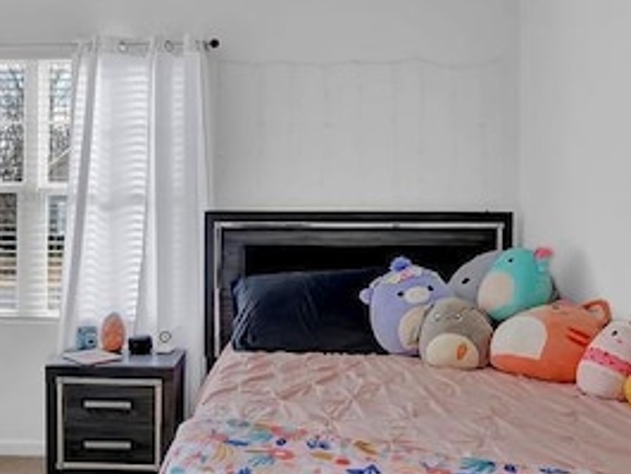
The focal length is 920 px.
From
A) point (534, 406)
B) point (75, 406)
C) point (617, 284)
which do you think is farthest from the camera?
point (75, 406)

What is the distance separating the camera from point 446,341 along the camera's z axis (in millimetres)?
3461

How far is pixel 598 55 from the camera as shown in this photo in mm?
3429

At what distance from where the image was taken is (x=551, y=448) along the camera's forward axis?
2306 millimetres

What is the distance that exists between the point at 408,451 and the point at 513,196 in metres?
2.52

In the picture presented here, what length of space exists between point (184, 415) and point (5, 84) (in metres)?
1.89

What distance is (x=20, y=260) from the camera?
459cm

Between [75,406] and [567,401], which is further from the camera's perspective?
[75,406]

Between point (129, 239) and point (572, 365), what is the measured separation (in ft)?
7.30

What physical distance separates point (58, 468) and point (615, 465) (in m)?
2.66

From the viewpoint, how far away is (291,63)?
4.52 meters

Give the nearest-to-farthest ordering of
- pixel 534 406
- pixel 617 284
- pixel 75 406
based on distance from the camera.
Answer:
pixel 534 406
pixel 617 284
pixel 75 406

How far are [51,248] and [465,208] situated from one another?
6.84 ft

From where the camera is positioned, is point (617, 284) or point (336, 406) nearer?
point (336, 406)

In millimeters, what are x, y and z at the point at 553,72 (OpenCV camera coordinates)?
(1014, -704, 3982)

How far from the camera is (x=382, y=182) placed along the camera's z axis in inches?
178

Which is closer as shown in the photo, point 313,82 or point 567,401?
point 567,401

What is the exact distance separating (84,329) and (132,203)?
2.13 ft

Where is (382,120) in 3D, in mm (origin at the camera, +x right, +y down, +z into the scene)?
(323, -574, 4524)

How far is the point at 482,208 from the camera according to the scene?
4549 mm

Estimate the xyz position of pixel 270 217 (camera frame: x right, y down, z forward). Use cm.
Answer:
(-22, -9, 447)

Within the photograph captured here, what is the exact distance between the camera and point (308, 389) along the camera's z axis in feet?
10.1

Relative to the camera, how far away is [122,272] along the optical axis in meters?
4.45
